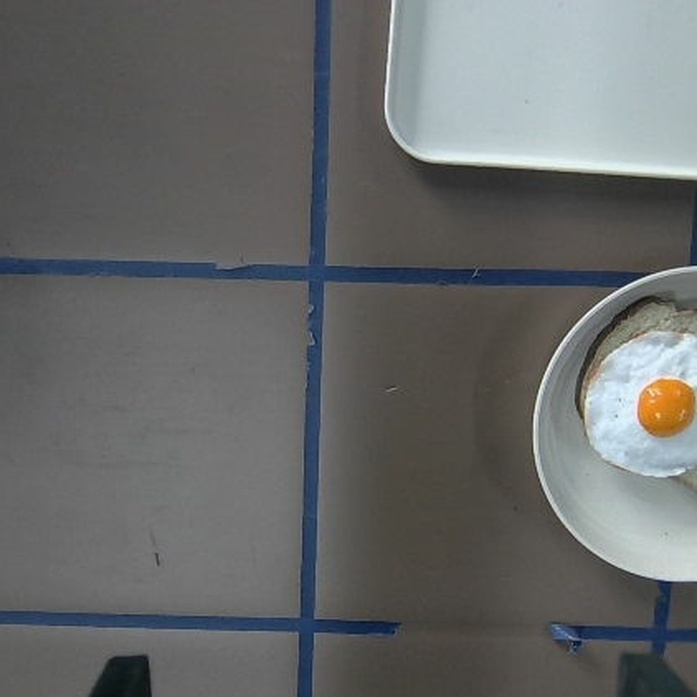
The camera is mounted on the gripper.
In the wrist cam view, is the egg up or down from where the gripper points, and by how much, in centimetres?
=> up by 2.2
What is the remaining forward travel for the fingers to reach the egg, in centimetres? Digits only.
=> 31.1
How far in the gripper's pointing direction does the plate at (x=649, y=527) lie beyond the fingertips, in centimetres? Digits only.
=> 34.3
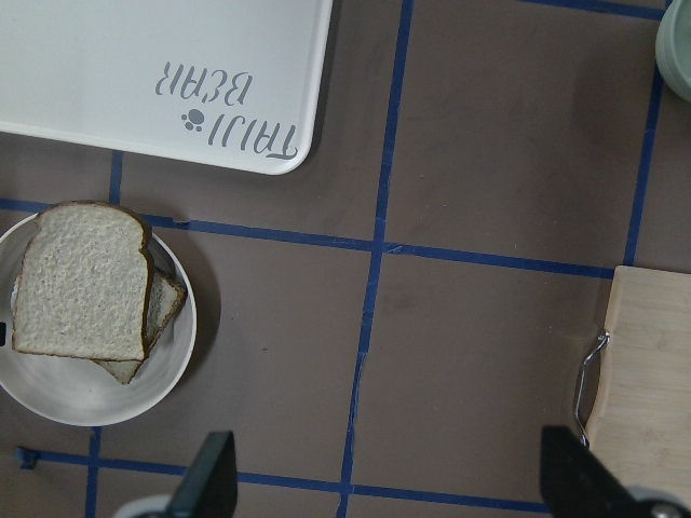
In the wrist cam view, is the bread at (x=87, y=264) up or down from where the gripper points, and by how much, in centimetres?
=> up by 2.3
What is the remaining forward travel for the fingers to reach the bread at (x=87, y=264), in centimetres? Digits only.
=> 27.0
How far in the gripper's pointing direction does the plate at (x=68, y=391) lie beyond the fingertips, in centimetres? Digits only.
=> 30.1
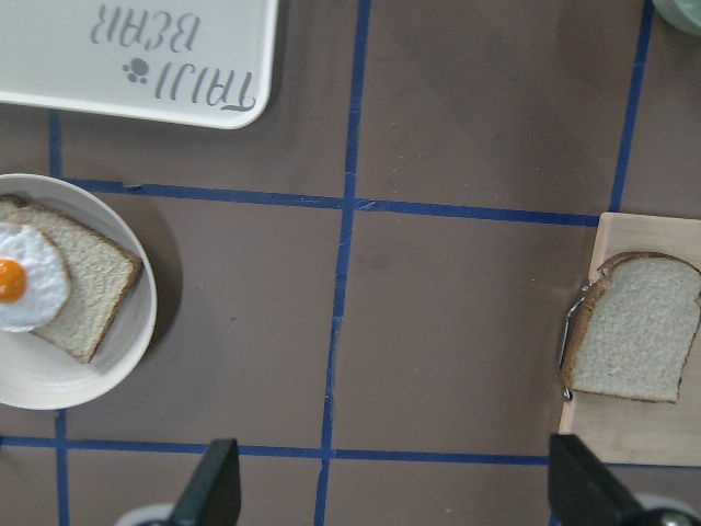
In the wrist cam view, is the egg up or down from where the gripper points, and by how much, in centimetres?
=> up by 1.4
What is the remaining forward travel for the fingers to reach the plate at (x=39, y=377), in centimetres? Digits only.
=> 28.1
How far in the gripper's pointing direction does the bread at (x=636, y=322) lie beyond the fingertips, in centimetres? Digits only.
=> 29.1
